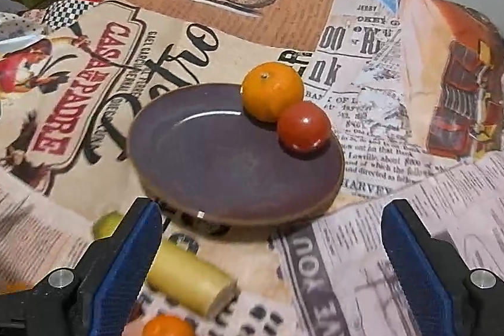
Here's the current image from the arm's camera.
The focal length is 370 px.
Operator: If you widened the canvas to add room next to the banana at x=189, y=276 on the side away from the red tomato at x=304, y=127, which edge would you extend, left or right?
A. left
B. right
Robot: A. left
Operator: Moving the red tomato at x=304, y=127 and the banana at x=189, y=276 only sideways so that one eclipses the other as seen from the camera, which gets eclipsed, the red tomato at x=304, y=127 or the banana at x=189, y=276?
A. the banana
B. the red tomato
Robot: B. the red tomato
